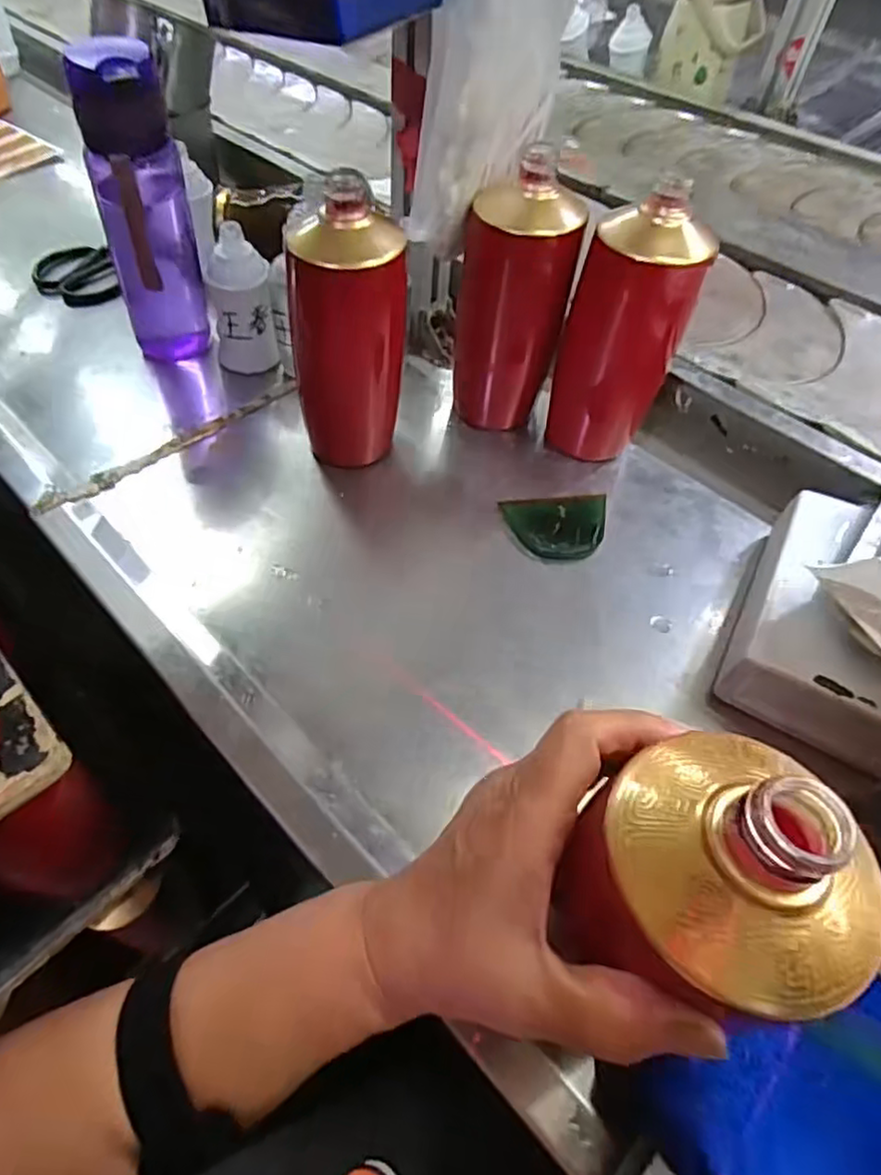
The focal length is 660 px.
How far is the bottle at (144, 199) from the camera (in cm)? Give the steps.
Edges: (101, 36), (183, 361)
Actual size ~ 26.4 cm
Size in the image = sqrt((183 - 101)**2 + (361 - 36)**2) = 335 px
Depth = focal length * actual size / size in the image = 660 * 26.4 / 335 = 52.0 cm
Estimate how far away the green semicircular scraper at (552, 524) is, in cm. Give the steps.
Edges: (497, 507), (606, 499)
Actual size ~ 8.2 cm
Size in the image = sqrt((606 - 497)**2 + (507 - 499)**2) = 109 px
Depth = focal length * actual size / size in the image = 660 * 8.2 / 109 = 49.7 cm
